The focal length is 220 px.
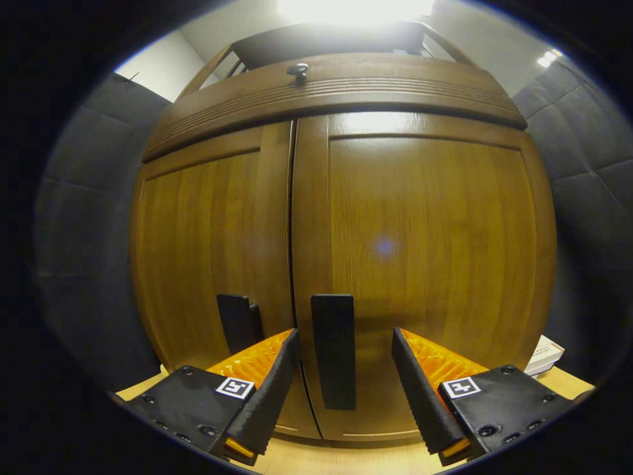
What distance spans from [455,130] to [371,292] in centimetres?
20.0

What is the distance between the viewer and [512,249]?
0.445 ft

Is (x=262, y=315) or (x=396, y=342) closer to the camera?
(x=396, y=342)

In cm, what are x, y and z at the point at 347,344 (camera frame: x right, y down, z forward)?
(2.2, 9.8, 14.9)

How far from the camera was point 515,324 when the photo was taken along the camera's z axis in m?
0.13

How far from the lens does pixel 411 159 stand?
0.16 metres

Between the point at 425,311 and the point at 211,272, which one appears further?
the point at 211,272

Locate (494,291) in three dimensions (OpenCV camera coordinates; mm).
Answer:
(164, 58, 139)

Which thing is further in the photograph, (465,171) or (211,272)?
(211,272)

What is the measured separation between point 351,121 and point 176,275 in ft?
0.91

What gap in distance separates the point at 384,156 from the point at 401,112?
0.217 ft

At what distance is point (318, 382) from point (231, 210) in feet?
0.71

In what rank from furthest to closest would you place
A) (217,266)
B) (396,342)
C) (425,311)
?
(217,266) → (425,311) → (396,342)

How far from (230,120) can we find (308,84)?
104 millimetres

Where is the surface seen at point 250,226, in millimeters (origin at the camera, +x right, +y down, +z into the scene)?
(-63, -12, 192)

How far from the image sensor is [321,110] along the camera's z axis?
184 millimetres

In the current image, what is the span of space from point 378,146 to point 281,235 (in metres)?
0.13

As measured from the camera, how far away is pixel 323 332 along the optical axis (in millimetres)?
152

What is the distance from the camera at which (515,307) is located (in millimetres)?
130

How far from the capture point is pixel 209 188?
209 mm

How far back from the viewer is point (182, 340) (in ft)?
0.72

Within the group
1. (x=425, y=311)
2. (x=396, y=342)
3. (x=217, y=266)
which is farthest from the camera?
(x=217, y=266)

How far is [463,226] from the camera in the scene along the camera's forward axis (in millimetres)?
151
